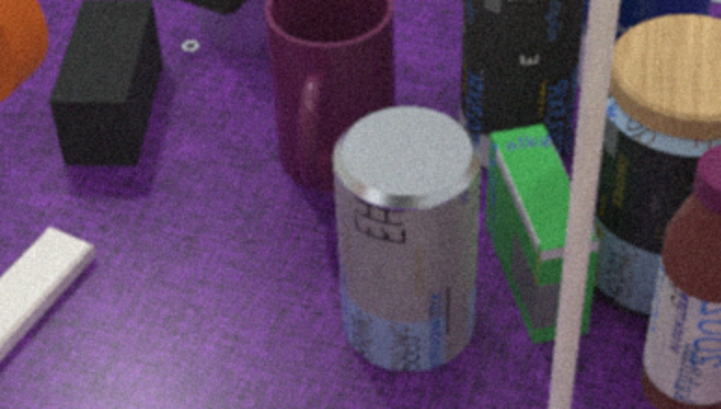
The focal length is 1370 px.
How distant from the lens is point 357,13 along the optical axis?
0.755 metres

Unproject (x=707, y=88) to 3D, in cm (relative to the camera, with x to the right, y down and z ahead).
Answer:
(15.3, -5.2, 61.0)

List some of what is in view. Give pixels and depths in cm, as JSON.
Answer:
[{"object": "block", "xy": [106, 82], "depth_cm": 76.4}, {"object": "box", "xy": [532, 225], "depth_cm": 65.0}, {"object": "can", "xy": [407, 237], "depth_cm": 60.5}, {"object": "mug", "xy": [327, 67], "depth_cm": 70.2}]

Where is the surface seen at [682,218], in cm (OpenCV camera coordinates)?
(13.7, 0.6, 58.8)

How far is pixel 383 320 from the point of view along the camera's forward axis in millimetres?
649

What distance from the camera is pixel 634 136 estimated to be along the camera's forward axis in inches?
24.32

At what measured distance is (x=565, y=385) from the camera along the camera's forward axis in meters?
0.465

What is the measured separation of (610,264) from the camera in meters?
0.681

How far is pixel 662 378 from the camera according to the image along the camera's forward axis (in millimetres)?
643

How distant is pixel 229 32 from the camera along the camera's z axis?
2.770 feet

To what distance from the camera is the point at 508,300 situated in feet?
2.327
